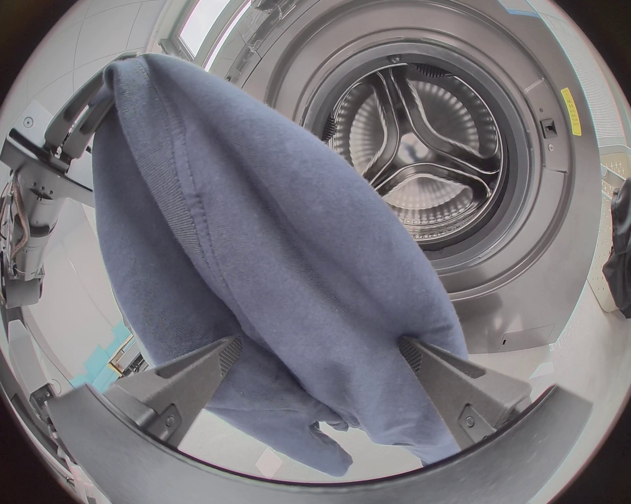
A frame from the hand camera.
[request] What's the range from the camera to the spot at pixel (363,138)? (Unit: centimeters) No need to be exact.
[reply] 43 cm
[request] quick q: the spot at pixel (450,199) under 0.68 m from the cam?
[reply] yes
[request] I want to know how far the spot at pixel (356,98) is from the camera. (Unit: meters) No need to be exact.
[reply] 0.36 m
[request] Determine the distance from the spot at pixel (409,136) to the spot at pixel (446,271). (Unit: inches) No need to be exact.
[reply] 14 in
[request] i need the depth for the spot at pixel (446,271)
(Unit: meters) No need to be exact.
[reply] 0.22 m
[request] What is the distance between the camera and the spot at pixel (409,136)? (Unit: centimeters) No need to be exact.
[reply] 35 cm
